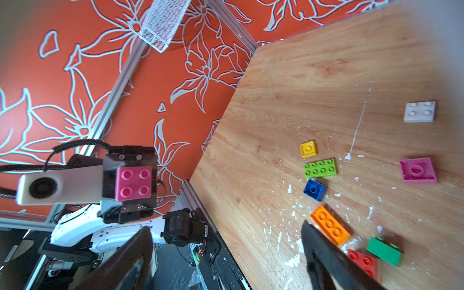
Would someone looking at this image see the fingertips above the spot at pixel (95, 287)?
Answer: yes
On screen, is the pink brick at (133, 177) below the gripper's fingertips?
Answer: no
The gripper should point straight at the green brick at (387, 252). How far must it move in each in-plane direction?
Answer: right: 222 mm and down: 142 mm
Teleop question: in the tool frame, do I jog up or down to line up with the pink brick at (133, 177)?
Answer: down
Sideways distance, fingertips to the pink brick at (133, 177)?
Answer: left: 108 mm
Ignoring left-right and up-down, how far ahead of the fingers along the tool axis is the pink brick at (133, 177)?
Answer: 83 mm
